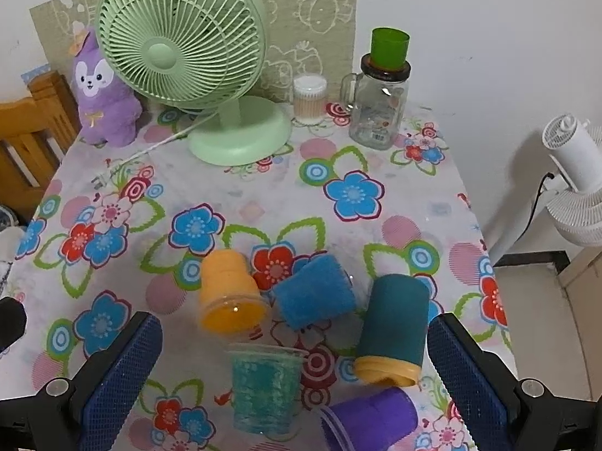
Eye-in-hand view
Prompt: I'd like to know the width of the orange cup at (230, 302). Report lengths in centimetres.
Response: 6.0

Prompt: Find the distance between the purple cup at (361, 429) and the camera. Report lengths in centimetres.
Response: 23.4

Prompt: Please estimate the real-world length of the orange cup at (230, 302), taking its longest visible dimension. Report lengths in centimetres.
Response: 9.0

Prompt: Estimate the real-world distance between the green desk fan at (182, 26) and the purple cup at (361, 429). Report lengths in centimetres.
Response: 40.9

